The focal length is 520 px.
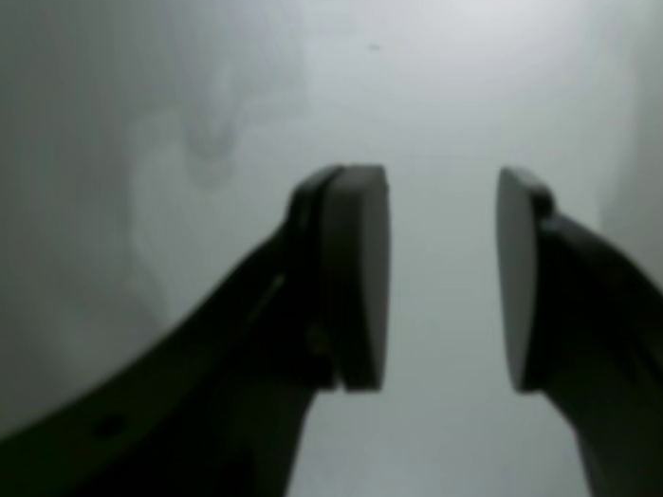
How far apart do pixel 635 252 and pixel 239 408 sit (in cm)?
29.0

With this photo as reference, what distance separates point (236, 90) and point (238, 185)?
4.4 cm

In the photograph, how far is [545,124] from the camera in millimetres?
282

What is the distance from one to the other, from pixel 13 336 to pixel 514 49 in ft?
0.891

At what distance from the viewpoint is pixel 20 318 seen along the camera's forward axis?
22.9 cm

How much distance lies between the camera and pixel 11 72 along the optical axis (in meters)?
0.237

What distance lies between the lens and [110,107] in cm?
24.3

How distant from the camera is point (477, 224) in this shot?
26.9 centimetres

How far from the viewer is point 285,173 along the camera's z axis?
25.3cm

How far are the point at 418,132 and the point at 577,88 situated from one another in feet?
0.356

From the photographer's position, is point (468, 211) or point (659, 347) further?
point (468, 211)

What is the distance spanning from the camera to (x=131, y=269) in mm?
238

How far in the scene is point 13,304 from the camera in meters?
0.229

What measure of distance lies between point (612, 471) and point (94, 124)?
23.5cm

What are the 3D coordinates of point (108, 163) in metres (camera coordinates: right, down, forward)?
(-0.090, -0.035, 0.240)

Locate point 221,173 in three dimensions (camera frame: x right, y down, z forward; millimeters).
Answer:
(-47, -34, 248)

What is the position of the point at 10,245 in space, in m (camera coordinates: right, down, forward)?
(-0.121, -0.001, 0.231)

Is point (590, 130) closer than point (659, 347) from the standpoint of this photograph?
No

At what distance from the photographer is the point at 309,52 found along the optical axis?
260mm

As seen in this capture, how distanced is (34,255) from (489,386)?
21.1 cm
